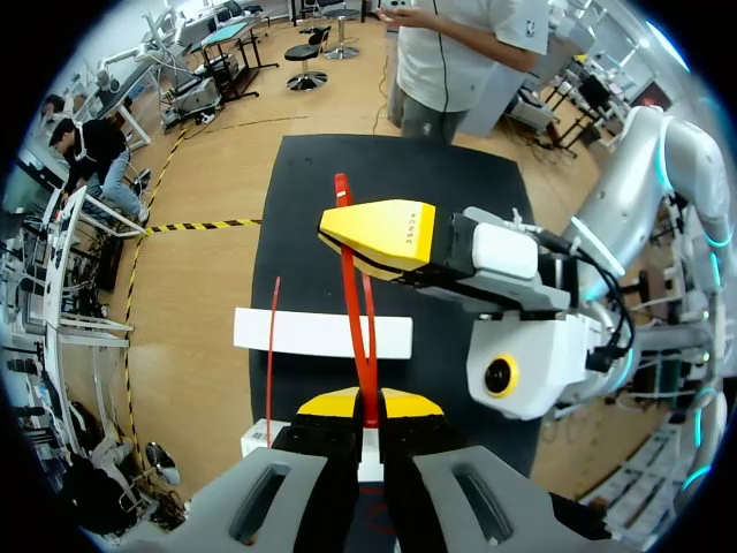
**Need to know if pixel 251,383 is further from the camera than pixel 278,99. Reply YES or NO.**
NO

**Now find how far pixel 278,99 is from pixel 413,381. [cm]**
Straight line: 223.9 centimetres.

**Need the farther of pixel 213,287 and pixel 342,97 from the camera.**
I'd go with pixel 342,97.

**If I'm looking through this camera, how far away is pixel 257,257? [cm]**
Somewhere near 47.0 centimetres.

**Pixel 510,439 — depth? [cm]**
The camera is 43.4 centimetres from pixel 510,439.

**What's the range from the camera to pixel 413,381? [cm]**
Pixel 413,381 sits about 44.9 centimetres away.

